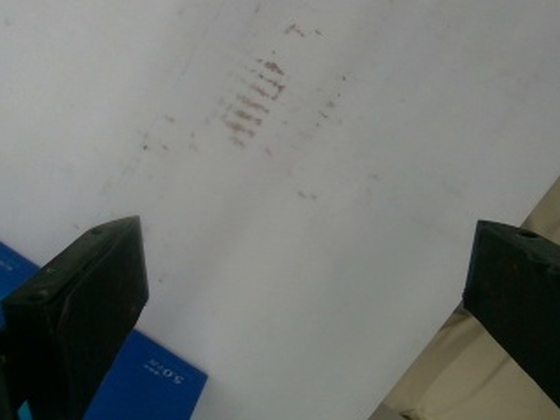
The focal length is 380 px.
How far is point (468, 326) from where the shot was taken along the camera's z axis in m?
0.46

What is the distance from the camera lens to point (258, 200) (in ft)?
1.01

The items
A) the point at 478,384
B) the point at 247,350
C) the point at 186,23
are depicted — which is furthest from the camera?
the point at 478,384

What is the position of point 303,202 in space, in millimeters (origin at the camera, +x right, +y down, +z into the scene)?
(19, -6, 309)

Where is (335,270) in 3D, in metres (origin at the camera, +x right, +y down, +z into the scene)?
(0.045, 0.050, 0.316)

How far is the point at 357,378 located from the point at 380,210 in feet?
0.48

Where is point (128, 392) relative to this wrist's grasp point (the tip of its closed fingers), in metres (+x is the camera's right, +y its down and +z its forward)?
(-0.106, 0.114, 0.134)

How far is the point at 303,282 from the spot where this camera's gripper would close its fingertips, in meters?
0.21

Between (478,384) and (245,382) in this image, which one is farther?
(478,384)

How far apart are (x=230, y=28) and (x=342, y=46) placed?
0.288 ft

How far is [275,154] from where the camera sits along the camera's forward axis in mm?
305

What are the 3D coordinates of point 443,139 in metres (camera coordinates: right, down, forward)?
(0.128, -0.056, 0.303)

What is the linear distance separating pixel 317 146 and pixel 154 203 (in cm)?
14.1

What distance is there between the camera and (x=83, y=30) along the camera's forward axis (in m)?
0.29

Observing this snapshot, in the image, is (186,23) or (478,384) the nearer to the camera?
(186,23)

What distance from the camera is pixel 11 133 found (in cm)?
30.8

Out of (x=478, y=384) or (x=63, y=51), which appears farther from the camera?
(x=478, y=384)

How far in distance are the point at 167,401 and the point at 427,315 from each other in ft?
0.71

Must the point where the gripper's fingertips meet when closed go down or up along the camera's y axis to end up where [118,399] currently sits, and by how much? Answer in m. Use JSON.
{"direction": "down", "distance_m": 0.114}

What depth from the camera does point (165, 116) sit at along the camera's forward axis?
0.30 metres

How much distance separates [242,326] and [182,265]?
0.07m

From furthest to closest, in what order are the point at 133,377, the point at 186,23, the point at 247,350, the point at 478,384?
the point at 478,384, the point at 247,350, the point at 186,23, the point at 133,377

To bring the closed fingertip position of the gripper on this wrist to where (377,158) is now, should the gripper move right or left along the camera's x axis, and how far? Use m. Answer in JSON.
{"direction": "right", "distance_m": 0.071}

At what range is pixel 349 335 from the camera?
32.4cm

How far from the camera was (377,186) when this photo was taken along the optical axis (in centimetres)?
30.7

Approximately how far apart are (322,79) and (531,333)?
0.25m

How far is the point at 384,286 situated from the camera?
31.8cm
